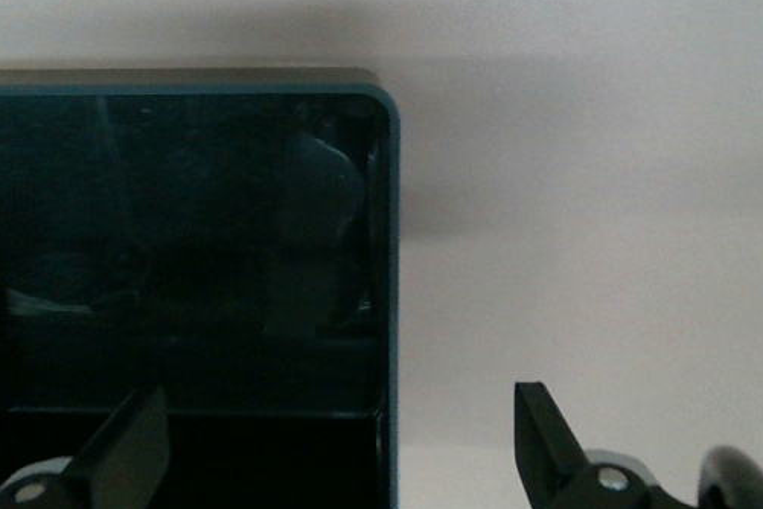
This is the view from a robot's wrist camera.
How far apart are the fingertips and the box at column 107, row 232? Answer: 23 cm.
